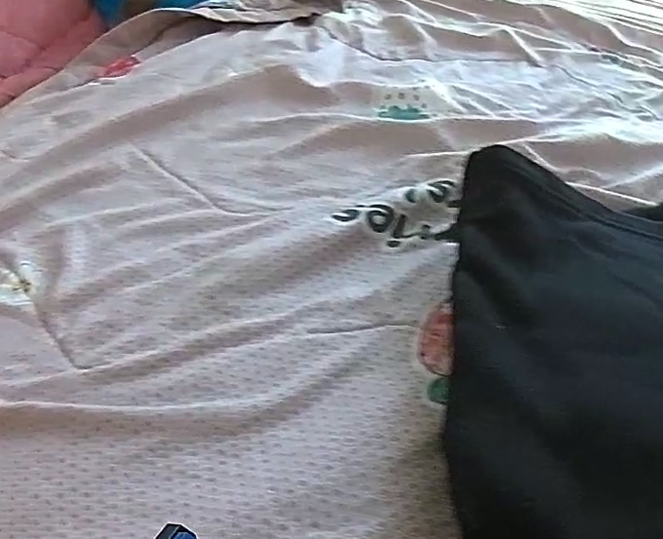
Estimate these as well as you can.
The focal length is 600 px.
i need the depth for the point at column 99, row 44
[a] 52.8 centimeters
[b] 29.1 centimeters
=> [a] 52.8 centimeters
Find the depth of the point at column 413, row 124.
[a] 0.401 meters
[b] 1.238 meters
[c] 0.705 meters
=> [a] 0.401 meters
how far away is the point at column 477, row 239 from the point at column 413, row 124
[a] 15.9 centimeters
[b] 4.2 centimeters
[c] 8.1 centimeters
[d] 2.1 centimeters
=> [a] 15.9 centimeters
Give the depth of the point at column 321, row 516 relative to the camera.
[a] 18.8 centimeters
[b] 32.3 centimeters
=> [a] 18.8 centimeters
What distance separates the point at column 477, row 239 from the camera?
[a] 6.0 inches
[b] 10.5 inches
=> [b] 10.5 inches
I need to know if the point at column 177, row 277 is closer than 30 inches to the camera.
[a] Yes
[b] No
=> [a] Yes
